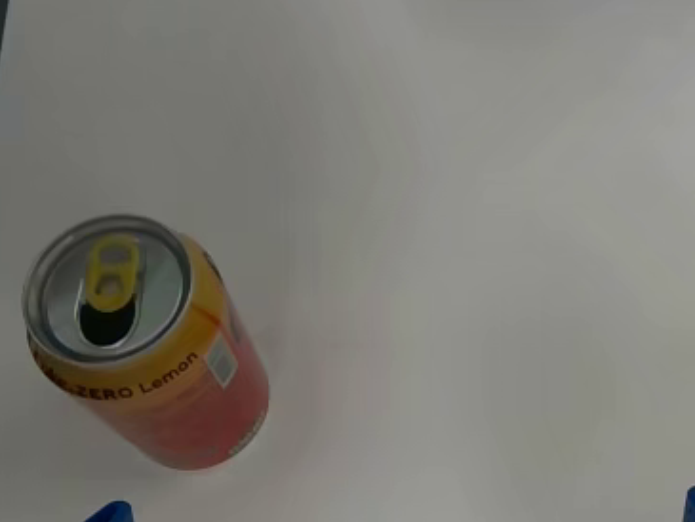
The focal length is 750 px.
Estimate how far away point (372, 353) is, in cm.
35.9
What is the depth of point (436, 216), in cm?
39.6
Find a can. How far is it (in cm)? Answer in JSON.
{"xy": [145, 345], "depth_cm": 23.2}
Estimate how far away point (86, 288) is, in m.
0.239
